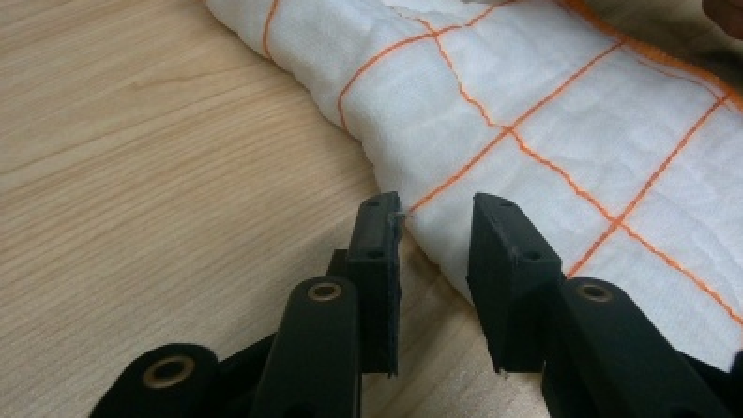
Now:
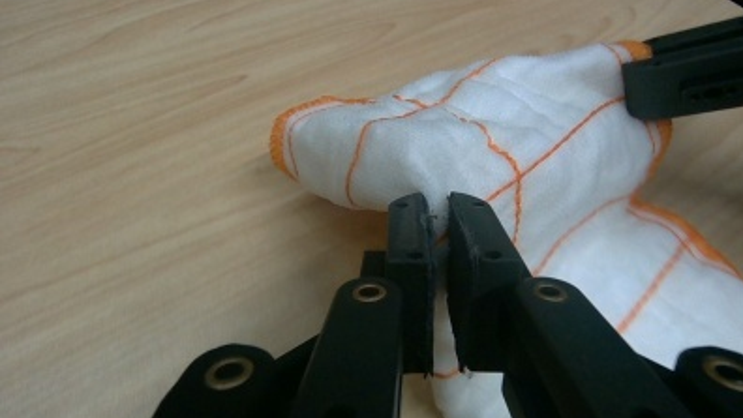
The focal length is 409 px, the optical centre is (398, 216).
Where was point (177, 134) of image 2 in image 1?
[25, 48]
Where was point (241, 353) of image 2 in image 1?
on the gripper
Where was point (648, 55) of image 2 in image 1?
out of view
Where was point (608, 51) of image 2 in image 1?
out of view
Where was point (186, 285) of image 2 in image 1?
[29, 230]
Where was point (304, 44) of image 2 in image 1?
out of view
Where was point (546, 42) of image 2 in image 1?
out of view
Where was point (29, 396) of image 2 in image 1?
out of view
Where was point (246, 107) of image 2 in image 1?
[122, 15]
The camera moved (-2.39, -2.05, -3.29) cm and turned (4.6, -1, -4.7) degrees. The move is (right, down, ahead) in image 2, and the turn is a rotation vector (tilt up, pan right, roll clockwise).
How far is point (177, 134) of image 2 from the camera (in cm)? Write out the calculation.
In image 1: (25, 48)
Lens distortion: small
With the camera's turn undone = (25, 48) rotated by (-4.6, 1, 4.7) degrees = (62, 59)
Parallax in x = 62 - 177 = -115 px
Pixels from centre = 62 - 398 = -336 px
Depth = (focal length * move right - pixels from centre * move ahead) / parallax = (409 * (-2.39) - (-336) * (-3.29)) / (-115) = (-977.51 - 1105.44) / (-115) = -2082.95 / (-115) = 18.1 cm
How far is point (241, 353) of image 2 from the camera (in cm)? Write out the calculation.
In image 1: it moves with the camera, so can't triangulate
Estimated depth: about 6.1 cm
